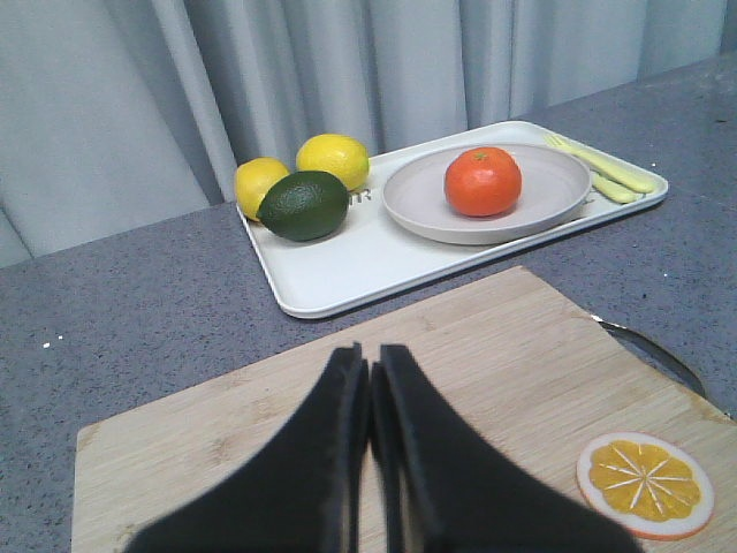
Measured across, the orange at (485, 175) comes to 6.7 centimeters.
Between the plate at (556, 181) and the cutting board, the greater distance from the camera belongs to the plate.
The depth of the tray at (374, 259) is 49.6 centimeters.
